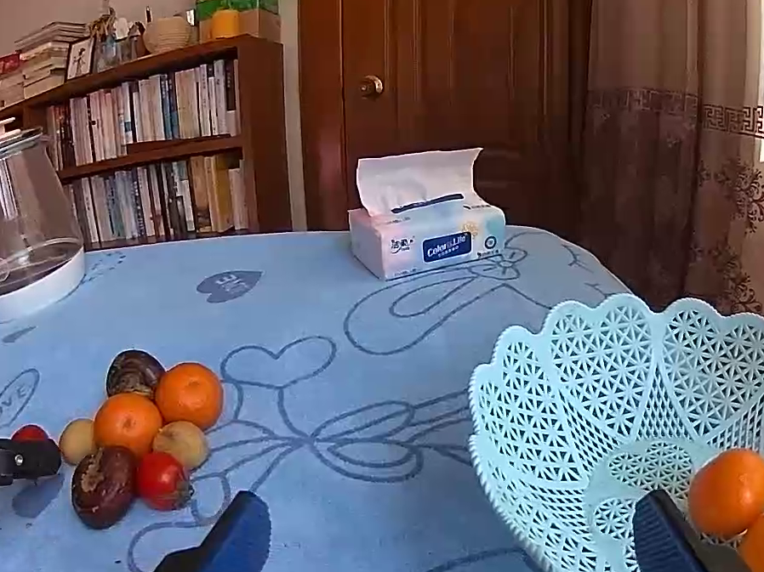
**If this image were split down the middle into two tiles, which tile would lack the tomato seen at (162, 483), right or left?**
right

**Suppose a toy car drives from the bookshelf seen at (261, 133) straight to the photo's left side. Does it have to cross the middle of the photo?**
no

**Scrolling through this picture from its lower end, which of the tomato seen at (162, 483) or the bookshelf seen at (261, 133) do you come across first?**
the tomato

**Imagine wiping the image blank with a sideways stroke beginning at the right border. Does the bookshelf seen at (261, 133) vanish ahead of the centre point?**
no

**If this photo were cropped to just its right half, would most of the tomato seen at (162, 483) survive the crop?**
no

